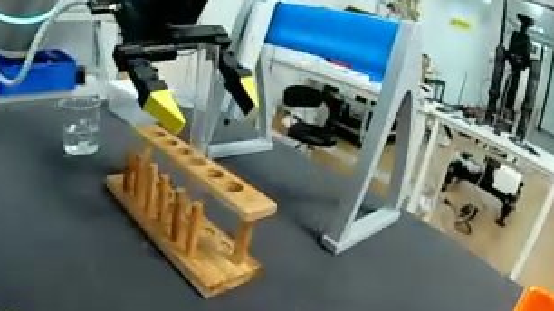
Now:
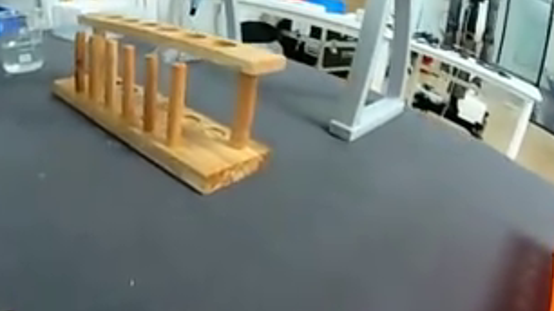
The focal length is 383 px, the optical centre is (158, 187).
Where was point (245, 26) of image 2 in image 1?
[291, 93]
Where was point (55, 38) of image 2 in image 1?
[110, 115]
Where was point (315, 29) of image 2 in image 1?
[360, 98]
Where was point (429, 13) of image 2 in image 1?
[475, 77]
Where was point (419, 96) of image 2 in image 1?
[455, 165]
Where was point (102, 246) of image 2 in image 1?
out of view
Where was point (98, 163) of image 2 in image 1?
[133, 262]
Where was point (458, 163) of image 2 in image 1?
[431, 275]
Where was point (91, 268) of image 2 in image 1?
out of view
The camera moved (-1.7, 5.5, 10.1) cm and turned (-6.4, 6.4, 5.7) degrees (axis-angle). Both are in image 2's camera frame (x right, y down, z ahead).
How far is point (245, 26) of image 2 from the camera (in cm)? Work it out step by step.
Same point in image 1: (291, 93)
Lens distortion: too large to triangulate
Estimated depth ≈ 213.6 cm
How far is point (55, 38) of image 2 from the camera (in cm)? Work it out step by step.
Same point in image 1: (110, 115)
Lens distortion: too large to triangulate
Estimated depth ≈ 68.9 cm
